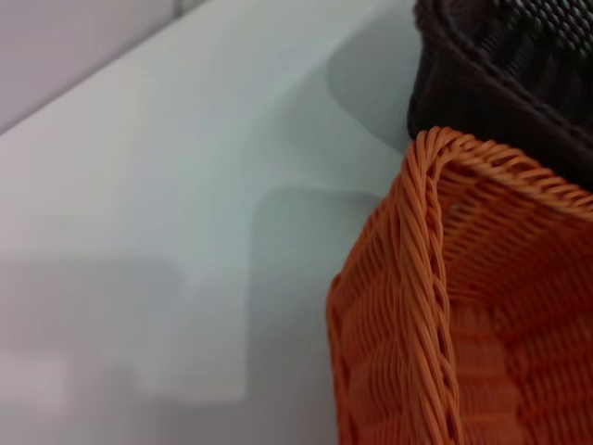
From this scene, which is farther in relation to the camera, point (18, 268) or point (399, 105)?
point (399, 105)

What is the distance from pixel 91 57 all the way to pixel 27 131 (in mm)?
71

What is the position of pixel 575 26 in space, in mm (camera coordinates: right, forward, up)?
(297, 593, 207)

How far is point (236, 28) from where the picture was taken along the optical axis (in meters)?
0.461

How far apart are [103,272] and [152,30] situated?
0.198m

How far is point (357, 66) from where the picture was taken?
522 mm

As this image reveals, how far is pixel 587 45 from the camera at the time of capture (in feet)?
1.948

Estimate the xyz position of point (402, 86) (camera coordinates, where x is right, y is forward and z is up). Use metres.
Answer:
(0.103, 0.520, 0.127)

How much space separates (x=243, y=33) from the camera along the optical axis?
462mm

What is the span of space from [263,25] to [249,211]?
0.176 meters

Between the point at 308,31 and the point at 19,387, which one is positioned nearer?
the point at 19,387

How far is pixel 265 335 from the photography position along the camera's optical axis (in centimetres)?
36.1

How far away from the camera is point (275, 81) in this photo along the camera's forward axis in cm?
46.5

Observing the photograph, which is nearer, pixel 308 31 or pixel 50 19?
pixel 50 19

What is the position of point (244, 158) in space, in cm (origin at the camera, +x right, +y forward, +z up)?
(-3.4, 41.9, 5.0)

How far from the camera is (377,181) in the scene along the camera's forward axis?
17.69 inches

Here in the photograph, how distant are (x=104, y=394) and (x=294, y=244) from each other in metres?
0.154

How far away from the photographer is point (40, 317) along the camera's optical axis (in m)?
0.342

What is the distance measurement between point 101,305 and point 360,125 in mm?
255

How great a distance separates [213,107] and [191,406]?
0.217m

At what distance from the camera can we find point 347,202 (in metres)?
0.429
